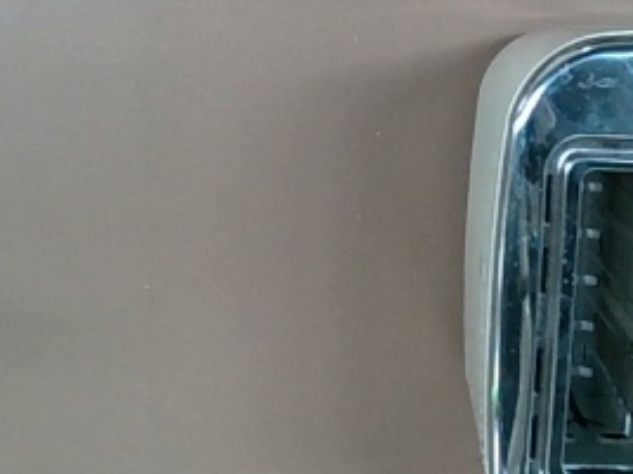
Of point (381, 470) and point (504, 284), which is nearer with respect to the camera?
point (504, 284)

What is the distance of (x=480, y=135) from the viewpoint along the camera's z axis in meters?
0.493

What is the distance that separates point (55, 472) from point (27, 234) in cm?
16.3

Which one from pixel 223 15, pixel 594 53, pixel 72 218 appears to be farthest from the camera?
pixel 72 218

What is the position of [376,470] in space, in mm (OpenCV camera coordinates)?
(41, 154, 611)

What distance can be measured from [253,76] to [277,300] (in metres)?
0.142

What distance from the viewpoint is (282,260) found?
58.2 centimetres

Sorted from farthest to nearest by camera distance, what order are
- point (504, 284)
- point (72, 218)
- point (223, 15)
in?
1. point (72, 218)
2. point (223, 15)
3. point (504, 284)

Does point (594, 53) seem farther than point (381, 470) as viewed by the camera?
No

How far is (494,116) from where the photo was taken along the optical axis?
0.431m

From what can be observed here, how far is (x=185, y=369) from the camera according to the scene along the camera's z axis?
1.984ft

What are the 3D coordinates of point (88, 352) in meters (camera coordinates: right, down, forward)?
(-0.145, 0.074, 0.607)

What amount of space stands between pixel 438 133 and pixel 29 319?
286 mm

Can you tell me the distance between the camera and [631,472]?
1.340 feet

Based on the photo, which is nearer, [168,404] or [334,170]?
[334,170]

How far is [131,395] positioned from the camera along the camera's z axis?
612 mm

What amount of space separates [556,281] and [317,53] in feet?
0.756

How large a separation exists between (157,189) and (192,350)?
107 millimetres

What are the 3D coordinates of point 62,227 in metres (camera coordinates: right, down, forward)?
(-0.157, -0.007, 0.588)

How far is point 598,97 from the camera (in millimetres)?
363

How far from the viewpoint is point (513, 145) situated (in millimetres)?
375

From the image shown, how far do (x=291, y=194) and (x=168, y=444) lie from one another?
18.8 centimetres

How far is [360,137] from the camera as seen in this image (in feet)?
1.833
